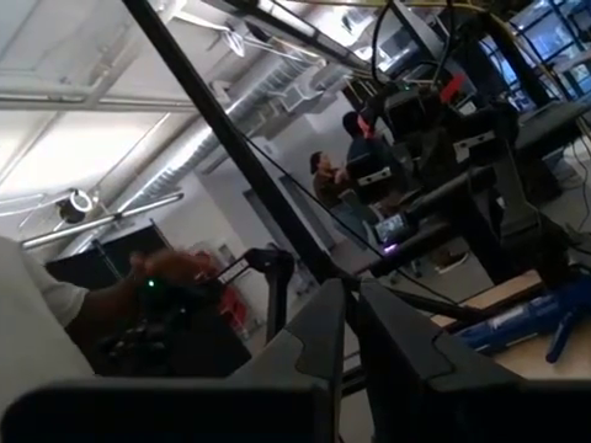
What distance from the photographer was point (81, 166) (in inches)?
163.12

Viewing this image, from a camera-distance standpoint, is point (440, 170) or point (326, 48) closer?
point (440, 170)

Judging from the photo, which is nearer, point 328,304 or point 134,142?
point 328,304

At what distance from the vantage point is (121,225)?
4.781 m

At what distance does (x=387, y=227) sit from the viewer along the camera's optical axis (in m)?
1.273

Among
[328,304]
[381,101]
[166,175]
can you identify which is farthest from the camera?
[166,175]

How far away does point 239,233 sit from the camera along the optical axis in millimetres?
4968

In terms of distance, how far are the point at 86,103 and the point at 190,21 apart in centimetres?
105.5

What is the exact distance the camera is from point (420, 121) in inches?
19.40

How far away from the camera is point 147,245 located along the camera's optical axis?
2.892 meters

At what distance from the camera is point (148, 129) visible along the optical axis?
14.110ft

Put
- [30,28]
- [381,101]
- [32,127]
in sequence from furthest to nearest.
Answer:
[32,127] → [30,28] → [381,101]

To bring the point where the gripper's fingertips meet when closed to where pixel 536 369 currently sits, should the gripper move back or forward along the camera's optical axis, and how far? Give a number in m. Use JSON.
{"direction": "forward", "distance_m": 0.447}

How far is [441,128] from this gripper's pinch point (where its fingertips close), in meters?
0.414

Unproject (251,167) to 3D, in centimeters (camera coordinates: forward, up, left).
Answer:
(78.2, 10.4, 8.4)

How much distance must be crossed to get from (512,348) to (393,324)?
67.2cm

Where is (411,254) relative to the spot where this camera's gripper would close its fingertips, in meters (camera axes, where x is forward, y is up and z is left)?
(1.053, -0.077, -0.327)

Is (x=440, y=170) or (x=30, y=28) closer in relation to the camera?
(x=440, y=170)

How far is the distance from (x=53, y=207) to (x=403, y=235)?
163.69 inches

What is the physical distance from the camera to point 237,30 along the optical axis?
372.1 cm

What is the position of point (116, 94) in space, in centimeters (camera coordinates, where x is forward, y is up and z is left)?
(344.0, 107.8, 151.3)

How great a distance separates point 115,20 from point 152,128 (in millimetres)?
1601

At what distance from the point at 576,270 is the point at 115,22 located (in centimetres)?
313.3

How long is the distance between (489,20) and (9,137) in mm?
3463

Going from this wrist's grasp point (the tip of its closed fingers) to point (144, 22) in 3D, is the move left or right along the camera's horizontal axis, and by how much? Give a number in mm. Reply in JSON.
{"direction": "left", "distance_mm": 306}

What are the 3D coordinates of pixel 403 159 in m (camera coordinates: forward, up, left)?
(0.464, 0.073, -0.127)

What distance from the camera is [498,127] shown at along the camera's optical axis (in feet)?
1.485
